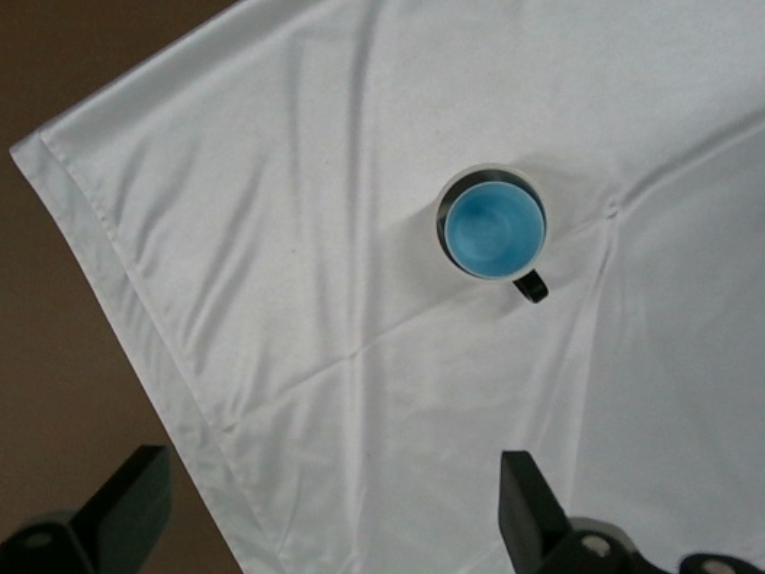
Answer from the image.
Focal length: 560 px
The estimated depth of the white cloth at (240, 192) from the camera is 54.4cm.
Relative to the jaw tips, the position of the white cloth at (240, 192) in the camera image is higher.
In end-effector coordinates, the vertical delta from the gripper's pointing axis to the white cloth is 9.7cm up.
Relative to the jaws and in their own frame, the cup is 10.3cm to the right, 6.8cm up and 28.4cm forward.
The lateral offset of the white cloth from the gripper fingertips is 11.8cm to the left.
